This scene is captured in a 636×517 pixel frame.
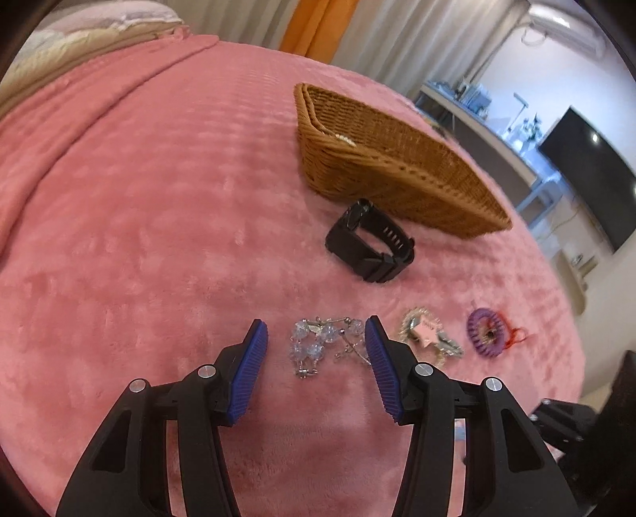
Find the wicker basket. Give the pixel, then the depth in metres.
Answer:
(398,175), 0.164 metres

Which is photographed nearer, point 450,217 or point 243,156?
point 243,156

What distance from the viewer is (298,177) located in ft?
0.71

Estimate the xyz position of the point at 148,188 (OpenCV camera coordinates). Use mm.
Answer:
(-127, -56, 145)

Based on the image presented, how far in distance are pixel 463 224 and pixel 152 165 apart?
1.051ft

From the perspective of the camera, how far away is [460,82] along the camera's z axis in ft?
5.13

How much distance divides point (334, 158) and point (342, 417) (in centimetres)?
16.0

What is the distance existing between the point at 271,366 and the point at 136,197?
14.8 centimetres

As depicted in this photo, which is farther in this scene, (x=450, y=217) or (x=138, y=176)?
(x=450, y=217)

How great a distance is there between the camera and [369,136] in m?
0.30

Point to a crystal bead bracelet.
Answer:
(318, 344)

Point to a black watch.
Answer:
(370, 243)

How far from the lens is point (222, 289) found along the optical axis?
12.8cm

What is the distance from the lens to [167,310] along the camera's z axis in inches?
4.27

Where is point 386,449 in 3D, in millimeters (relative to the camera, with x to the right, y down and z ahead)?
(38, 104, 103)

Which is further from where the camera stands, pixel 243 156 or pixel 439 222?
pixel 439 222

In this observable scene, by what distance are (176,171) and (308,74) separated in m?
0.65

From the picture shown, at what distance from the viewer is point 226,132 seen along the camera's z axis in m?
0.23

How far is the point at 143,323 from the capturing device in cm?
9.8

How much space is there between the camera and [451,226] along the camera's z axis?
0.820 feet
